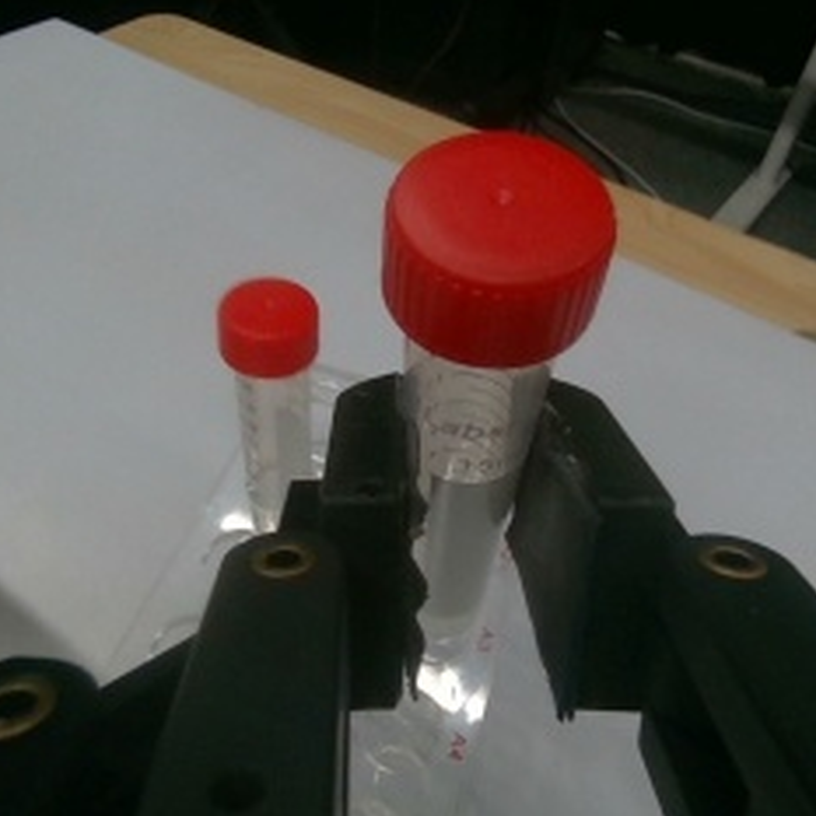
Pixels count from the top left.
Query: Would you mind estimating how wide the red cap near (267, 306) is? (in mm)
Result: roughly 20 mm
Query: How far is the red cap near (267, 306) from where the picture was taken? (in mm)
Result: roughly 155 mm
